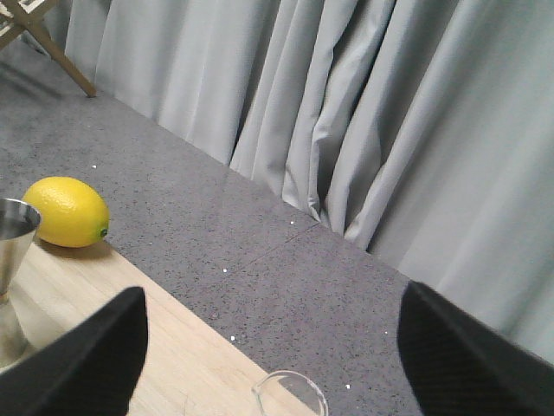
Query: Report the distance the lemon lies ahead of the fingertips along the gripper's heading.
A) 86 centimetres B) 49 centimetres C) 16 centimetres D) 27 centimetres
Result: D)
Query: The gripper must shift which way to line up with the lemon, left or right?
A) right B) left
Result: B)
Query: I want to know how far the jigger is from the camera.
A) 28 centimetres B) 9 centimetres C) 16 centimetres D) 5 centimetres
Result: A)
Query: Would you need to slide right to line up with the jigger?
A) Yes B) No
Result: B)
